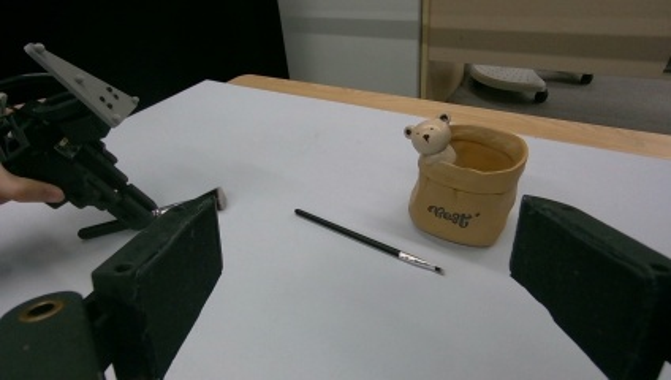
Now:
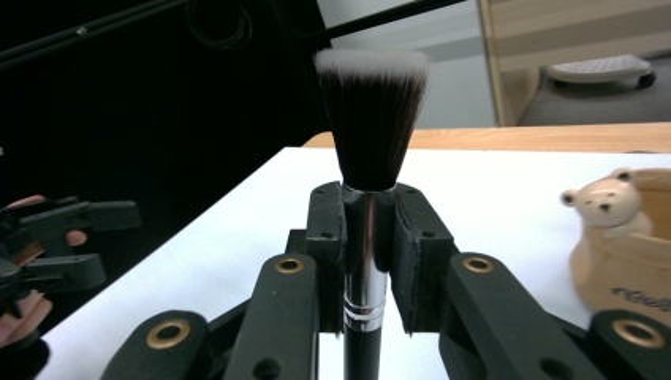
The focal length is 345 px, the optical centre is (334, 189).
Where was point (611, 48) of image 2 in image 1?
[518, 60]
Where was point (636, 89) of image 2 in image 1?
[533, 103]
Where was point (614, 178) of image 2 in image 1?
[438, 118]
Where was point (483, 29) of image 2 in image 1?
[421, 15]
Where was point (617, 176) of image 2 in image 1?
[440, 117]
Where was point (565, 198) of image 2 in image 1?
[407, 132]
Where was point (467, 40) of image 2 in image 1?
[406, 22]
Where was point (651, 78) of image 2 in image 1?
[544, 96]
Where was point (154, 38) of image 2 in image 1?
out of view
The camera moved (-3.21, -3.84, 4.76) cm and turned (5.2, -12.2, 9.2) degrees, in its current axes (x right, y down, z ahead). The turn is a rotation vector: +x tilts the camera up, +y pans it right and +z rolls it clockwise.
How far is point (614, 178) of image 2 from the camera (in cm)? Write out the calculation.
Same point in image 1: (438, 118)
Lens distortion: small
Without the rotation = (438, 118) rotated by (-5.2, 12.2, -9.2) degrees = (510, 122)
Parallax in x = 510 - 614 = -104 px
Pixels from centre = 510 - 334 = 176 px
Depth = (focal length * move right - pixels from centre * move ahead) / parallax = (345 * (-3.21) - 176 * 4.76) / (-104) = (-1107.45 - 837.76) / (-104) = -1945.21 / (-104) = 18.7 cm
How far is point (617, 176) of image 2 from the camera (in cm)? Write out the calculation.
Same point in image 1: (440, 117)
Lens distortion: small
Without the rotation = (440, 117) rotated by (-5.2, 12.2, -9.2) degrees = (512, 121)
Parallax in x = 512 - 617 = -105 px
Pixels from centre = 512 - 334 = 178 px
Depth = (focal length * move right - pixels from centre * move ahead) / parallax = (345 * (-3.21) - 178 * 4.76) / (-105) = (-1107.45 - 847.28) / (-105) = -1954.73 / (-105) = 18.6 cm
